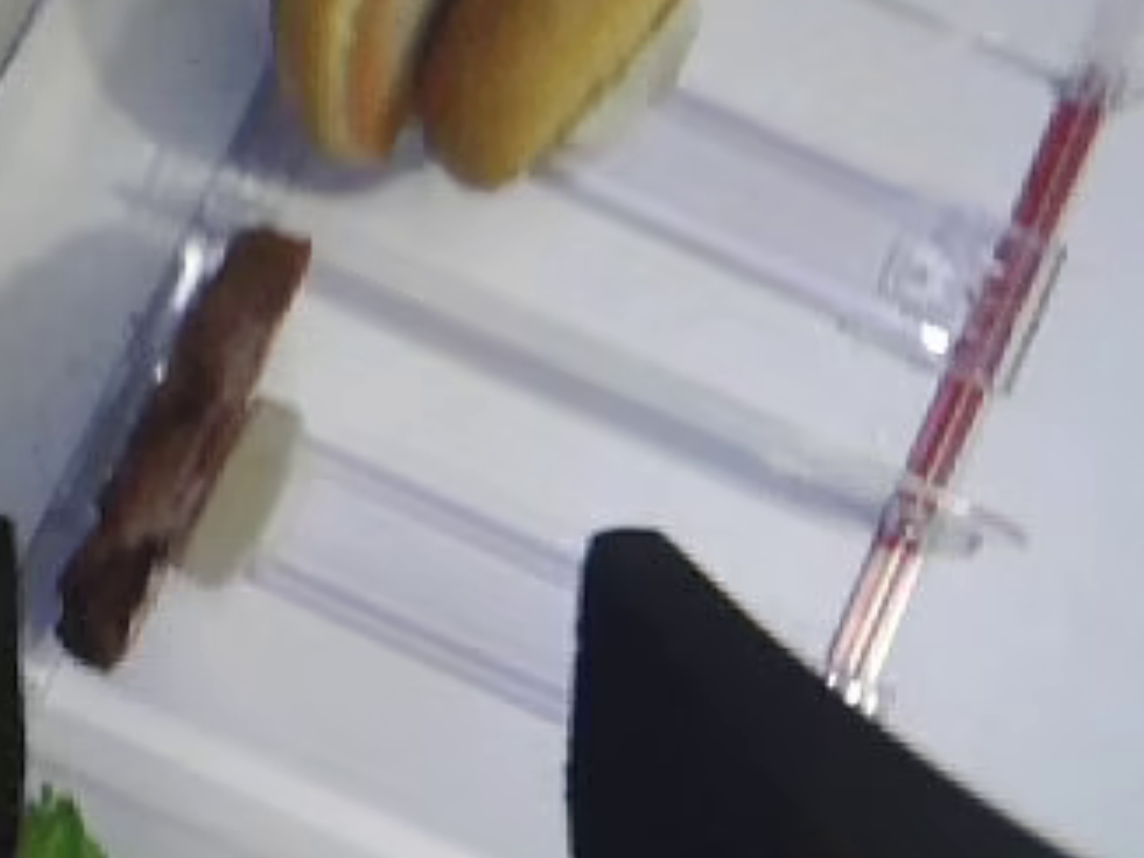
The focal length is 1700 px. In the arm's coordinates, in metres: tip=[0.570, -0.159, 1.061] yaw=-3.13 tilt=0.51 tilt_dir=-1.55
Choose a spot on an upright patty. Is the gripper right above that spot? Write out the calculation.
Upright patty: pixel (190, 436)
Going straight down, the gripper lands at: (309, 528)
Offset right in the image ≈ -0.020 m
Offset up in the image ≈ 0.017 m
Image right, in the arm's axes = (cos(yaw), sin(yaw)) = (cos(-3.13), sin(-3.13)) = (-1.000, -0.012)
Image up, in the arm's axes = (-sin(yaw), cos(yaw)) = (0.012, -1.000)
Move = offset right × image right + offset up × image up = -0.020 × (-1.000, -0.012) + 0.017 × (0.012, -1.000) = (0.020, -0.017) m
Target = tip + move = (0.570, -0.159) + (0.020, -0.017) = (0.590, -0.176) m
Length of the move = √(0.020² + (-0.017)²) = 0.026 m
Lined up (within 0.02 m)? 0.026 ≥ 0.02, so no
